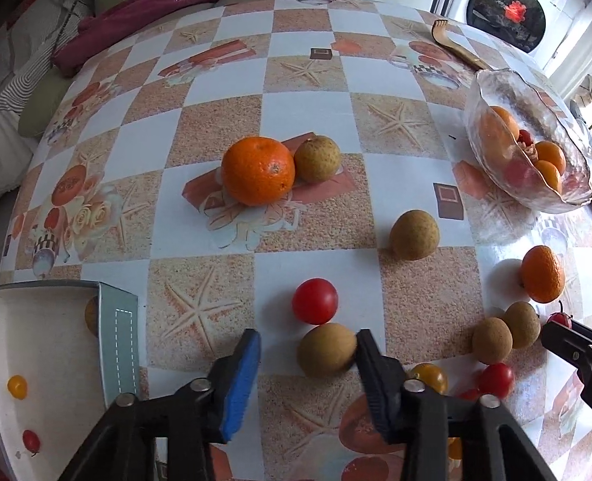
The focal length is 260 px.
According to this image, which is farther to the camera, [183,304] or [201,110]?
[201,110]

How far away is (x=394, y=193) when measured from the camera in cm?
14.6

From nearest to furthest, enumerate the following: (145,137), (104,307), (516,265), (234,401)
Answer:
(234,401) → (104,307) → (516,265) → (145,137)

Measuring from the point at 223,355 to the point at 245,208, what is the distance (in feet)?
0.264

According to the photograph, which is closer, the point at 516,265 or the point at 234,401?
the point at 234,401

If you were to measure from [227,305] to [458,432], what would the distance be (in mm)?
117

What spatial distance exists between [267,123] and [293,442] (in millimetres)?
194

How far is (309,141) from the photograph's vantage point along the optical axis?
5.28 inches

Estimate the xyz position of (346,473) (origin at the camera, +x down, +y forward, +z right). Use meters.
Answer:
(0.121, 0.095, 0.025)

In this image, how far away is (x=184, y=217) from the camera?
0.480 feet

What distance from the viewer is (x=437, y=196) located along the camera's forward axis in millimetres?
145

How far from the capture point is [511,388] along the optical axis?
89 millimetres

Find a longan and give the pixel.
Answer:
[326,350]

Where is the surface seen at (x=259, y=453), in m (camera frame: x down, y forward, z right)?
(0.108, 0.101, -0.020)

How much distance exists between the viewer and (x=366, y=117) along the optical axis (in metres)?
0.168

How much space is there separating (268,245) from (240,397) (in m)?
0.080

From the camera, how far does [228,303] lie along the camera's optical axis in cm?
12.9

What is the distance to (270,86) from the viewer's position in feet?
0.597
